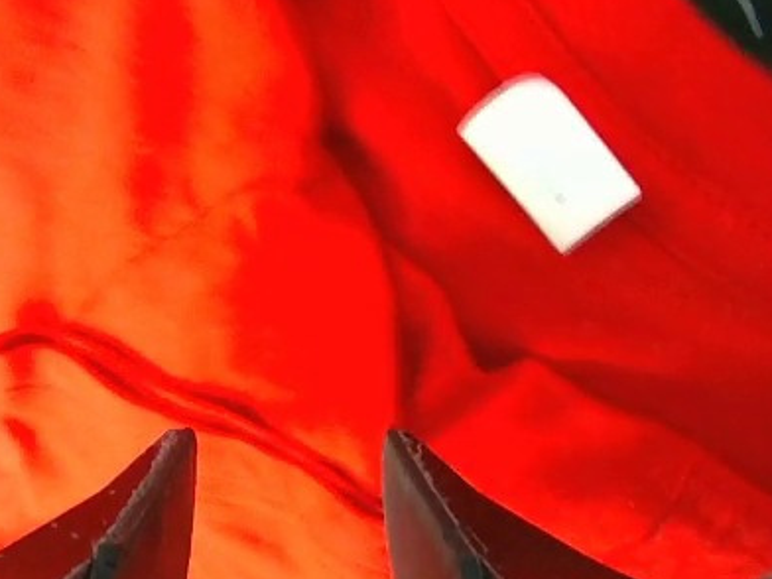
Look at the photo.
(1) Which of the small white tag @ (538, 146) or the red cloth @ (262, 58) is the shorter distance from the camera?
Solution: the small white tag
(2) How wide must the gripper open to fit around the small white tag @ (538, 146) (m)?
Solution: 0.016 metres
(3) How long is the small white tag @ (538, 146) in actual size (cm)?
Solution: 2.8 centimetres
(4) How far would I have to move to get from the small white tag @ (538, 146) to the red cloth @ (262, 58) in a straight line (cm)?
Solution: 5.7 centimetres
